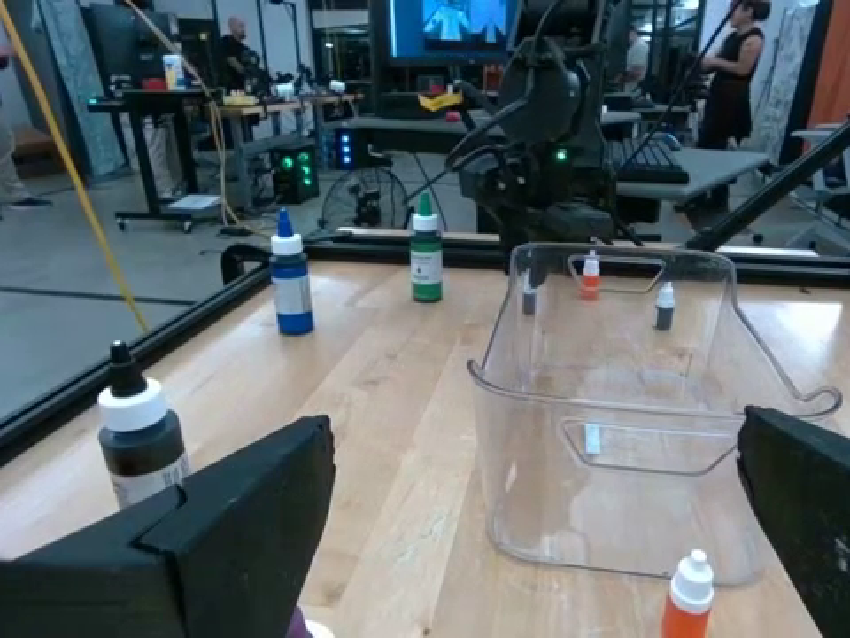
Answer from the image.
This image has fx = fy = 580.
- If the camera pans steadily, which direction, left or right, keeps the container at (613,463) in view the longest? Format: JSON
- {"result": "right"}
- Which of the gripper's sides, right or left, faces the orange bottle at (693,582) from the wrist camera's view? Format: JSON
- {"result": "right"}
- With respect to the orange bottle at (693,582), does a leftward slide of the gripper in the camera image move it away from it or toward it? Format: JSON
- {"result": "away from it"}
